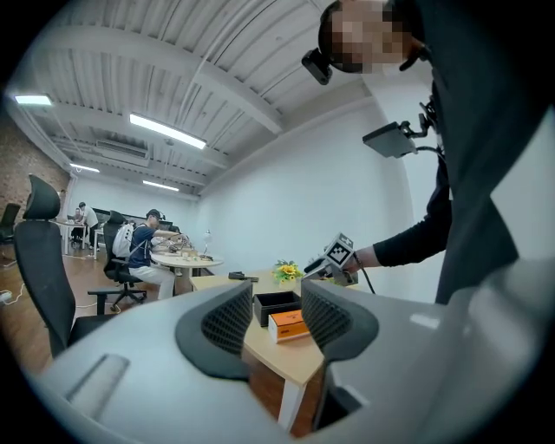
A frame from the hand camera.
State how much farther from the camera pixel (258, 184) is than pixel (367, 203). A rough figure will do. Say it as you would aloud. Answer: one hundred sixteen centimetres
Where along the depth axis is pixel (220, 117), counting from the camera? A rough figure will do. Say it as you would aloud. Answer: one hundred eighty-five centimetres
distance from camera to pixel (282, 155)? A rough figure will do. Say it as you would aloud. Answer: one hundred ninety-one centimetres
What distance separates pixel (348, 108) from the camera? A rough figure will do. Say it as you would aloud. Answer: one hundred seventeen centimetres
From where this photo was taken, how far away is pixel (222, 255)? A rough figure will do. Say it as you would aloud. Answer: two hundred eighty-eight centimetres
